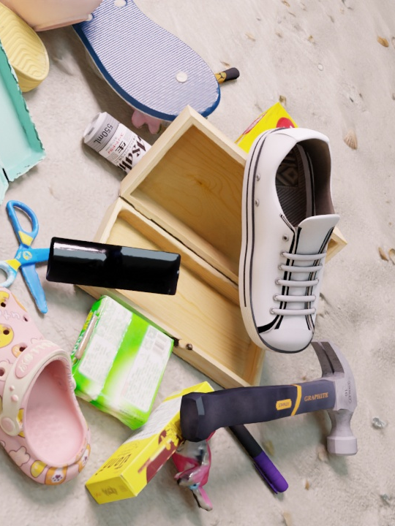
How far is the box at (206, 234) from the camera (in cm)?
77.7
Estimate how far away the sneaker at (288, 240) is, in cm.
70.5
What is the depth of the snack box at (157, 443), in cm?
64.7
